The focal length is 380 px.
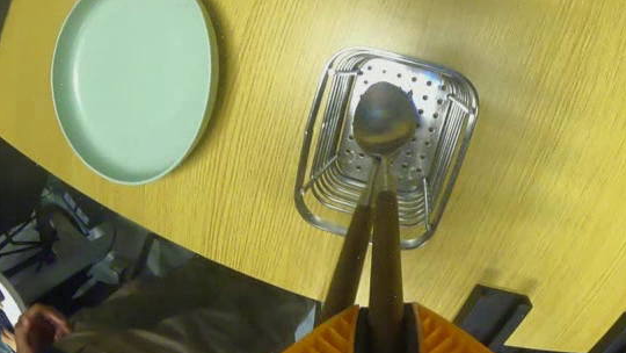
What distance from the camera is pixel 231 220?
32.6cm

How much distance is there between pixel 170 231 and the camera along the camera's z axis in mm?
354

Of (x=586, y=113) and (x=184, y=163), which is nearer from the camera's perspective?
(x=586, y=113)

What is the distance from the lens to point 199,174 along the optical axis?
320 mm

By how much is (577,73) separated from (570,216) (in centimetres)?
12.5

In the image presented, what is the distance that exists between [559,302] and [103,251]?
1.505 metres

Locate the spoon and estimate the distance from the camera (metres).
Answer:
(383,120), 0.235 metres

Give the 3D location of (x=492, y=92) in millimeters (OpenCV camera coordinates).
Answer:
(120, -66, 232)

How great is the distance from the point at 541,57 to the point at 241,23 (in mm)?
222

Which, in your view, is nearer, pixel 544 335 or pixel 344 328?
pixel 344 328

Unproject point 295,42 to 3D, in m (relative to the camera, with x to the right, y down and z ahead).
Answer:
(-0.016, -0.110, 0.260)

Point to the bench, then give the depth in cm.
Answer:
(554, 114), 22.3 cm

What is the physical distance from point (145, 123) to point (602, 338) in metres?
0.499

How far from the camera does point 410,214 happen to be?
259 millimetres

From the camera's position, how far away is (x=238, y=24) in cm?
26.8

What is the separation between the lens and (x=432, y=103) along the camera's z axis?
9.55 inches

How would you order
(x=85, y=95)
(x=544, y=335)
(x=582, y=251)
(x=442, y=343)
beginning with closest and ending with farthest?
1. (x=442, y=343)
2. (x=582, y=251)
3. (x=544, y=335)
4. (x=85, y=95)

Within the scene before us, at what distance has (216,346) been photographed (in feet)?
1.536

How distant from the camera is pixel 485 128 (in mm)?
241

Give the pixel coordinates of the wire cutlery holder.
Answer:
(335, 165)
